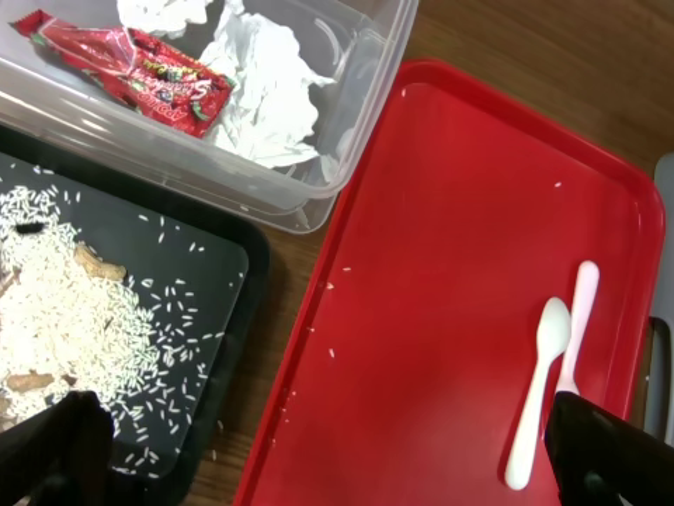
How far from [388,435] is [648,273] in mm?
284

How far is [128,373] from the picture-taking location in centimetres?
29.1

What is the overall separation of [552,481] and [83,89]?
1.511ft

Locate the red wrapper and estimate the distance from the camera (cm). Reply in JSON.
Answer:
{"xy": [139, 78], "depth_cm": 29.7}

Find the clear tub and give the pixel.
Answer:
(357, 127)

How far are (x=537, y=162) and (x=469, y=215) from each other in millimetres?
88

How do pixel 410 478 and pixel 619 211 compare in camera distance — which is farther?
pixel 619 211

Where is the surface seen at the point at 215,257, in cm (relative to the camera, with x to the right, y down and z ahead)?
(-8.5, 0.3, 31.7)

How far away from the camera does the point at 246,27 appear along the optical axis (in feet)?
1.058

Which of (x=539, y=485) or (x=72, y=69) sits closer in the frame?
(x=72, y=69)

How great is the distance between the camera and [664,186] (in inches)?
17.26

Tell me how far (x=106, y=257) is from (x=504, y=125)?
1.104 ft

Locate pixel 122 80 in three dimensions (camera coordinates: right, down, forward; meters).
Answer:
(-0.140, -0.112, 0.294)

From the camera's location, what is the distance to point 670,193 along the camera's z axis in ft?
1.417

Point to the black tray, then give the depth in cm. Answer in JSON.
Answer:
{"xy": [216, 241], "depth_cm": 31.9}

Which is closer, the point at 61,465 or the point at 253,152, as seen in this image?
the point at 61,465

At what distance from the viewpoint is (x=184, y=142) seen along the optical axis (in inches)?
8.96

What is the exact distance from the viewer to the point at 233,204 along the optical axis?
32.3cm

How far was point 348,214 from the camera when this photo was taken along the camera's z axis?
348 millimetres

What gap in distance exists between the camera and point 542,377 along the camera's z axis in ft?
1.238
